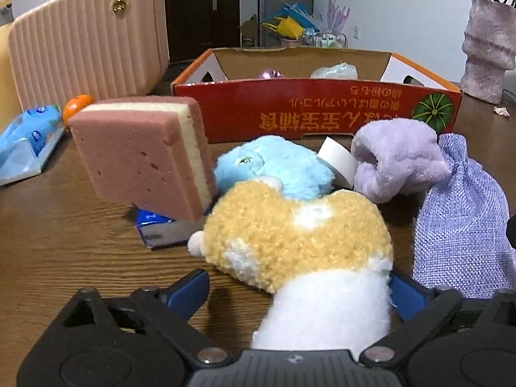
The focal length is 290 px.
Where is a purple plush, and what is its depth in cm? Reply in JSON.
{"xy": [398, 156], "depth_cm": 16.9}
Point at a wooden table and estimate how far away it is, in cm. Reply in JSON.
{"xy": [69, 237], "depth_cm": 18.5}
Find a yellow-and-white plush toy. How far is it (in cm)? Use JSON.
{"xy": [298, 241], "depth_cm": 12.2}
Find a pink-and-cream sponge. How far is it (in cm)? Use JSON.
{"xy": [145, 152], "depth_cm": 13.8}
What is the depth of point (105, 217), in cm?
20.6
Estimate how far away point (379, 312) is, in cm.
10.5
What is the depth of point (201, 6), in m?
3.535
